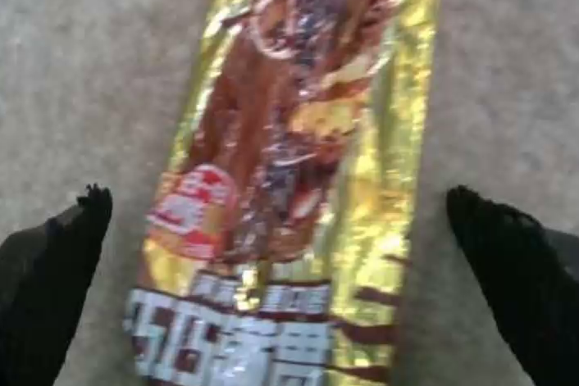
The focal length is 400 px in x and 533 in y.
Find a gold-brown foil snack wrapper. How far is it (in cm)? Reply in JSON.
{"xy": [295, 179], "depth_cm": 11.2}
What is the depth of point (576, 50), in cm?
12.2
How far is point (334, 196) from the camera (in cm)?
10.8
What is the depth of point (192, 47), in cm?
13.9
